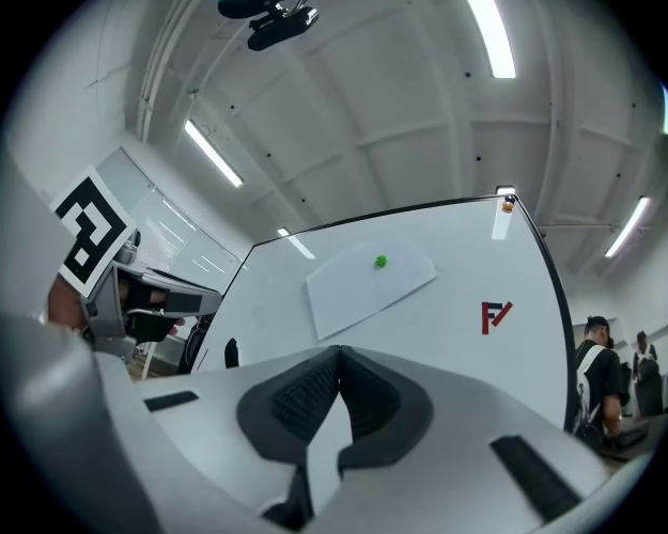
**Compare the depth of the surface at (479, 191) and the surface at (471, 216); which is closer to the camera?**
surface at (471, 216)

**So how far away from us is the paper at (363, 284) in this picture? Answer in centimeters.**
38.1

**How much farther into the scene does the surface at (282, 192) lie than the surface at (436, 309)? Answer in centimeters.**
279.7

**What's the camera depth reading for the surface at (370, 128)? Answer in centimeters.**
183.3

